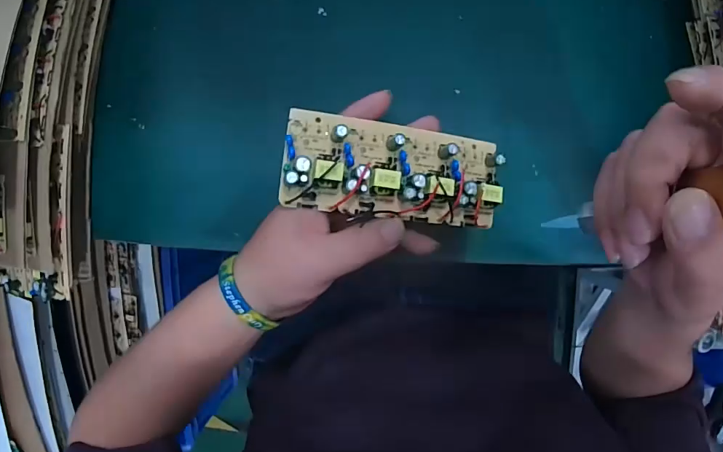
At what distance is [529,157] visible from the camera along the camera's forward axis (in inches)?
13.06

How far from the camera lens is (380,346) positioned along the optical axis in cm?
38.1

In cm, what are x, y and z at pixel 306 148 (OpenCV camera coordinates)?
(-3.3, -4.6, 26.5)

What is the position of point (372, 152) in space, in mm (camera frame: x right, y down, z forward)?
(6, -45, 273)

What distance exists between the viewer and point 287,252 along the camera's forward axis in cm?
26.4

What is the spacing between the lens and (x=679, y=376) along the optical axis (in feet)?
0.86

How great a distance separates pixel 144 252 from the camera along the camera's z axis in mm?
778

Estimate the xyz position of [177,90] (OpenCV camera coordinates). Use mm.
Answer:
(-155, -110, 340)

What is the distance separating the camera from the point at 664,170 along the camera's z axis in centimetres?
13.0

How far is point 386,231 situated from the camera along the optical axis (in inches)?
10.41

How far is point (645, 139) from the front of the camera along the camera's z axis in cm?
13.6

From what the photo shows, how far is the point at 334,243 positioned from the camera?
0.26m
